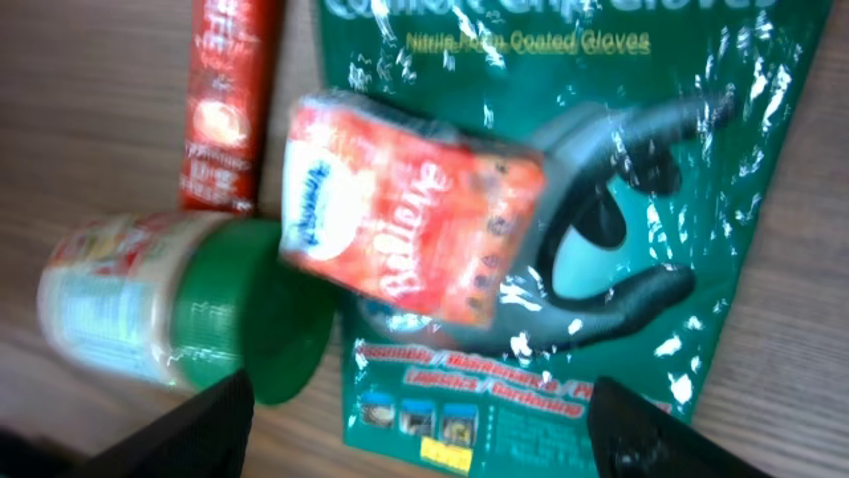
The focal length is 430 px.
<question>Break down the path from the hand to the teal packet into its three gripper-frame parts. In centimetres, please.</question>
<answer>5.9 centimeters right / 6.0 centimeters up / 4.8 centimeters forward.</answer>
